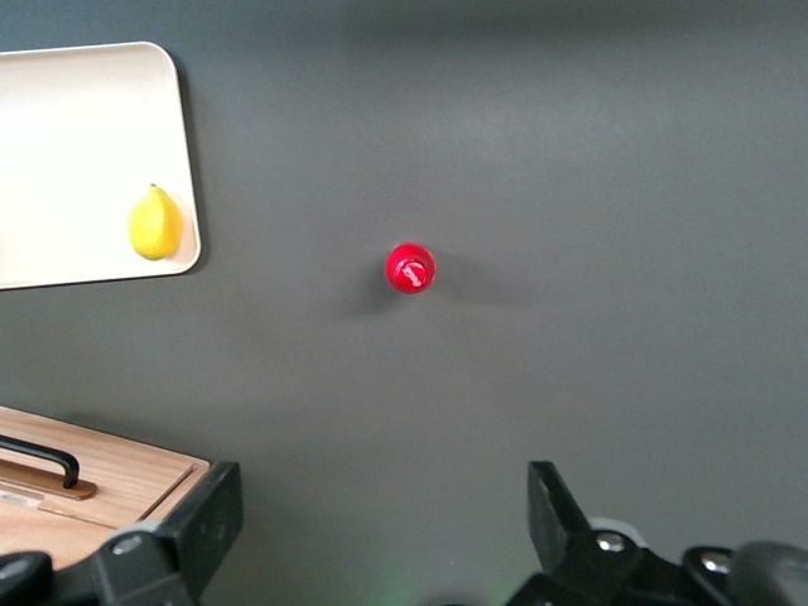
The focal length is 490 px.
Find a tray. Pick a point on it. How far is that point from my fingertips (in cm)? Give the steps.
Where the fingertips would meet: at (379, 470), depth ~ 15.5 cm
Tray: at (91, 114), depth ~ 56.7 cm
Forward = object depth - fingertip depth = 56.7 - 15.5 = 41.2 cm
Right of the fingertips ~ -36.5 cm
Down from the fingertips ~ -27.7 cm
Distance = sqrt(forward**2 + right**2 + down**2) = sqrt(41.2**2 + (-36.5)**2 + (-27.7)**2) = 61.6 cm
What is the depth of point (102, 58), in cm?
55.9
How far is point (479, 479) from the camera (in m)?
0.64
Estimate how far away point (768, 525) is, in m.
0.66
